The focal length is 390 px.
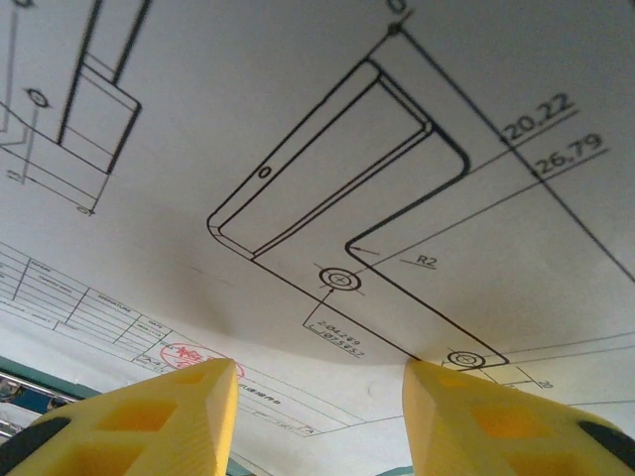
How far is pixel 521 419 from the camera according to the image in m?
0.069

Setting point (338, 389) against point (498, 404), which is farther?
point (338, 389)

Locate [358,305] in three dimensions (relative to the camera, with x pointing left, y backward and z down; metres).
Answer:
(-0.009, -0.077, 0.013)

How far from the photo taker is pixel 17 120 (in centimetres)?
6.0

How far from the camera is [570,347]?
7.2 centimetres

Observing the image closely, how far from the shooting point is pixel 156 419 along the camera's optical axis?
0.073 m

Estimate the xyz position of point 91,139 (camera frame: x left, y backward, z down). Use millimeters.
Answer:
(35, -60, -15)

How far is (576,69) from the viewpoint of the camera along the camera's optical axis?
0.039 metres

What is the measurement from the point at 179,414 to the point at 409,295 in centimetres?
4.5

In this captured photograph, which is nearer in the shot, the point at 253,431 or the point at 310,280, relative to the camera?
the point at 310,280

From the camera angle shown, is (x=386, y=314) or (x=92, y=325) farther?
(x=92, y=325)

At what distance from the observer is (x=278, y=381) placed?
0.114 meters

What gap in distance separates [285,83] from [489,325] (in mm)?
57

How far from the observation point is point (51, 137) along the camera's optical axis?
0.202ft

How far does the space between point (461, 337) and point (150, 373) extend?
10.9 cm

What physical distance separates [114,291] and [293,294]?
4.9 cm

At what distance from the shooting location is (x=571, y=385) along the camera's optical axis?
8.1 cm

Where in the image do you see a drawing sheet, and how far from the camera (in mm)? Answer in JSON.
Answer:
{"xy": [326, 198], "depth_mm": 59}
